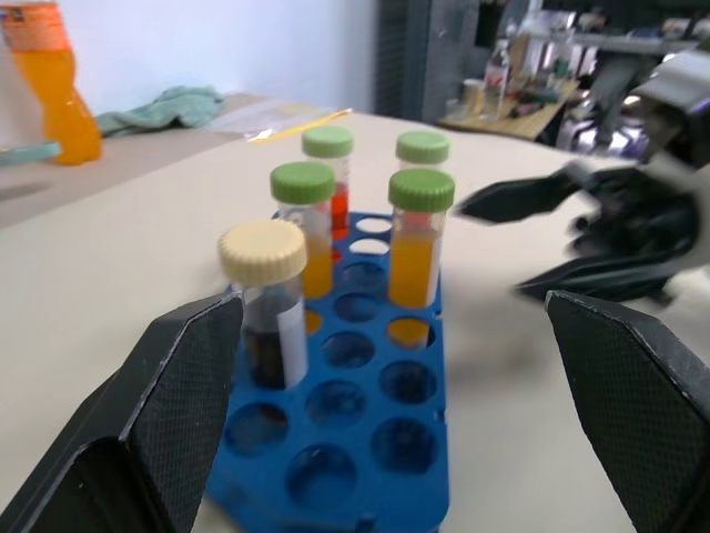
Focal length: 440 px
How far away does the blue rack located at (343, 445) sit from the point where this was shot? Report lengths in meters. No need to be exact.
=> 0.18 m.
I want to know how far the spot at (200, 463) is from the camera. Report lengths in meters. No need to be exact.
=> 0.07 m.
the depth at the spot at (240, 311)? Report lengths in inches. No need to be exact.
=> 4 in.
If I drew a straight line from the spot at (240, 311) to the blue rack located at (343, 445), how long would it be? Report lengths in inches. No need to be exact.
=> 4 in.
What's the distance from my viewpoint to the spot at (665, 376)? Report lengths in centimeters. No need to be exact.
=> 6 cm.
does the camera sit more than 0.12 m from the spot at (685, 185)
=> Yes.
